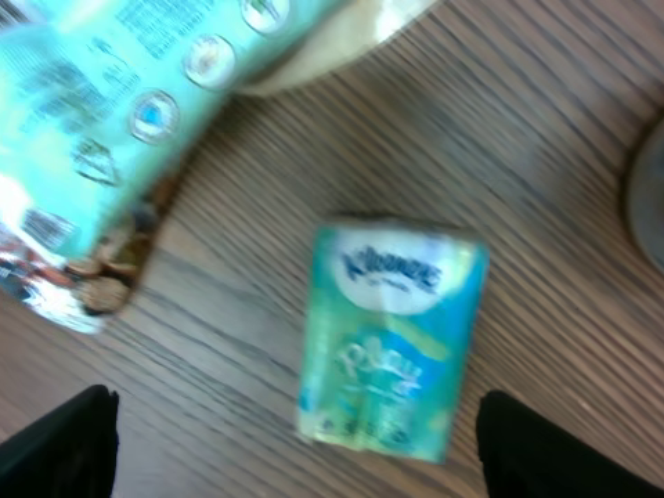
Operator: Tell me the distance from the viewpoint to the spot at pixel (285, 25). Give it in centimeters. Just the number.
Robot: 11.1
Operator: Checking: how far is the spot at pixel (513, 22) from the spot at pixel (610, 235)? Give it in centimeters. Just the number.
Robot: 7.5
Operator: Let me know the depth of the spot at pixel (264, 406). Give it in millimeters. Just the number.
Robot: 179
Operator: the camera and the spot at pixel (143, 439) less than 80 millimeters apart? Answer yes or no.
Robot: no
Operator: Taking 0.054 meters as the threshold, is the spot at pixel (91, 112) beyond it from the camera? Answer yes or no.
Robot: yes
